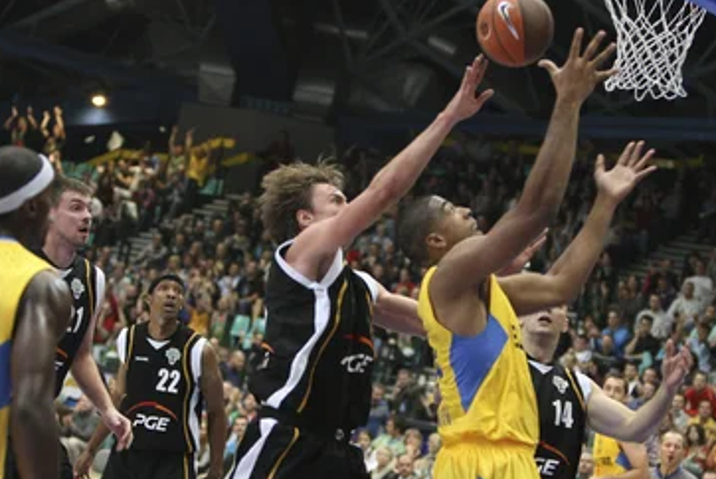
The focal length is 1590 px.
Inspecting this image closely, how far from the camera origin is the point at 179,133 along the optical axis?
31.1 metres

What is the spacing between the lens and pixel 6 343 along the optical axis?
445 centimetres

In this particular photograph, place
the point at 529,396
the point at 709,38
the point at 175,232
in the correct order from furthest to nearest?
the point at 175,232
the point at 709,38
the point at 529,396

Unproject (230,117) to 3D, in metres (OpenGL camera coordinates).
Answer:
(-2.41, 2.29, -30.07)

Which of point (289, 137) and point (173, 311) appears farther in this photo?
point (289, 137)

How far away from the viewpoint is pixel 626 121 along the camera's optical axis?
25.4m

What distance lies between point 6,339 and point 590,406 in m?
3.68

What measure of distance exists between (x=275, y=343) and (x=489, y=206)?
797 inches

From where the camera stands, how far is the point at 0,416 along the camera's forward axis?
14.7 ft

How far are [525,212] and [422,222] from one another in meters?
0.80

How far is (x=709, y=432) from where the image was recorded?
16134mm

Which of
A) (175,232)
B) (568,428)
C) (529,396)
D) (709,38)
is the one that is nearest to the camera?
(529,396)

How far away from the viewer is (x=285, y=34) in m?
28.1

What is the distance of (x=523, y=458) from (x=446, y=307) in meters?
0.63

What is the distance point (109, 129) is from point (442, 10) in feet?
32.3

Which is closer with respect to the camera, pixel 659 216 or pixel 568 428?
pixel 568 428

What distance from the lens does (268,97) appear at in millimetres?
29527

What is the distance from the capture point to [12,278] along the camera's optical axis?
14.7ft

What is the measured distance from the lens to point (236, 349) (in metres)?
22.2

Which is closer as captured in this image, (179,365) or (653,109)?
(179,365)

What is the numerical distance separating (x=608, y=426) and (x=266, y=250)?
1917 cm

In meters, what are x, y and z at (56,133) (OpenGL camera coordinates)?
(-6.42, 2.25, -33.99)

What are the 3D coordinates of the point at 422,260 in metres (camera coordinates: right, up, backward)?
(0.25, -0.08, -6.11)
